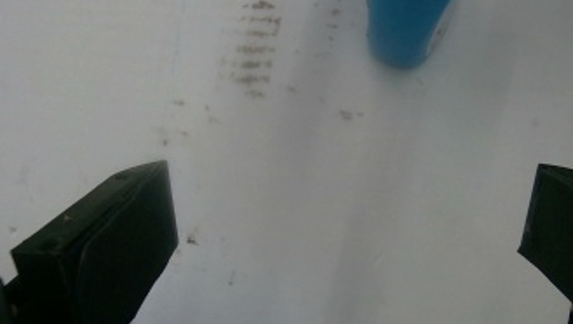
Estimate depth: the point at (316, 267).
Approx. 10.2 inches
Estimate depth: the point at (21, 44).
Approx. 12.8 inches
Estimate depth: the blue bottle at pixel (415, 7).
Approx. 6.7 inches
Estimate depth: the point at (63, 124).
Approx. 12.2 inches
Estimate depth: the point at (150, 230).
Approx. 3.3 inches
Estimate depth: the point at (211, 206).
Approx. 11.0 inches
